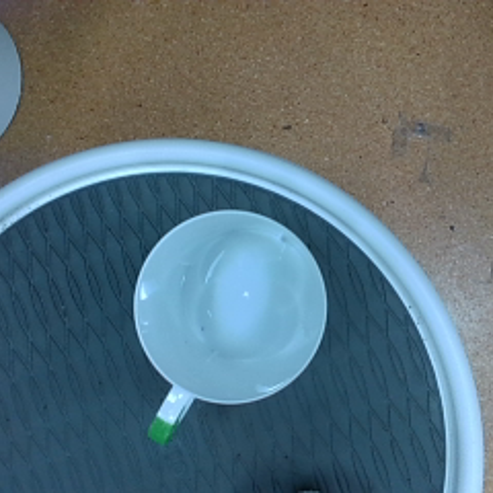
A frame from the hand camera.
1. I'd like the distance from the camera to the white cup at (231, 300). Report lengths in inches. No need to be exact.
12 inches
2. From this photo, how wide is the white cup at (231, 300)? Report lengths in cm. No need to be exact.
7 centimetres
